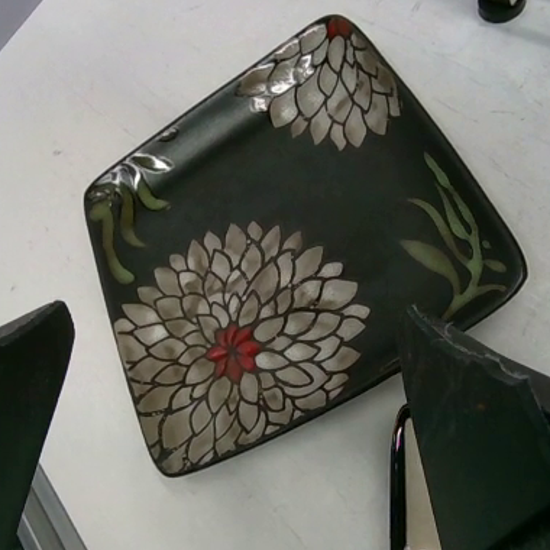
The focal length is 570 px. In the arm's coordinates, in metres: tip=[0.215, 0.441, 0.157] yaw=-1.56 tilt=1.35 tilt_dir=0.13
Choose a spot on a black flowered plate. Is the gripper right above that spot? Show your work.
Black flowered plate: at (267, 235)
Going straight down, the gripper lands at: (356, 396)
Gap right in the picture ≈ -0.047 m
Gap up in the picture ≈ 0.092 m
Picture right, in the arm's axes = (cos(yaw), sin(yaw)) = (cos(-1.56), sin(-1.56)) = (0.011, -1.000)
Picture up, in the arm's axes = (-sin(yaw), cos(yaw)) = (1.000, 0.011)
Move = gap right × picture right + gap up × picture up = -0.047 × (0.011, -1.000) + 0.092 × (1.000, 0.011) = (0.091, 0.048) m
New position = tip + move = (0.215, 0.441) + (0.091, 0.048) = (0.306, 0.489) m
Distance to move = √(0.091² + 0.048²) = 0.103 m
Lined up (within 0.02 m)? 0.103 ≥ 0.02, so no
